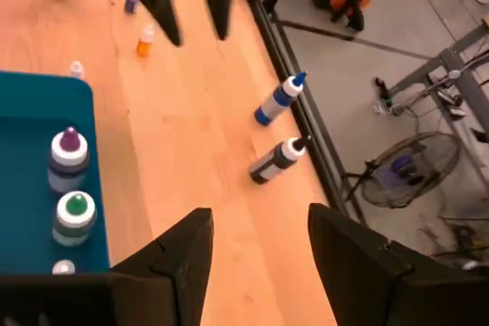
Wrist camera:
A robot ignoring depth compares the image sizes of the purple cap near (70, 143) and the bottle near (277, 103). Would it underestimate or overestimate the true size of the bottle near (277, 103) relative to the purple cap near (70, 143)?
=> underestimate
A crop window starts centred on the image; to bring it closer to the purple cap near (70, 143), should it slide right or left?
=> left
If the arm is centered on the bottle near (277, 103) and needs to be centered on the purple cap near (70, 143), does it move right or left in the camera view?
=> left
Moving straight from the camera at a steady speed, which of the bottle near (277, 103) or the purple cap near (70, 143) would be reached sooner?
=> the purple cap
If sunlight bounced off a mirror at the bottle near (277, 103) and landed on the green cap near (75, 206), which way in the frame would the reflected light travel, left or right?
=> left
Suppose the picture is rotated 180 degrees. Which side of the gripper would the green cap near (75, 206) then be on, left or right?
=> right
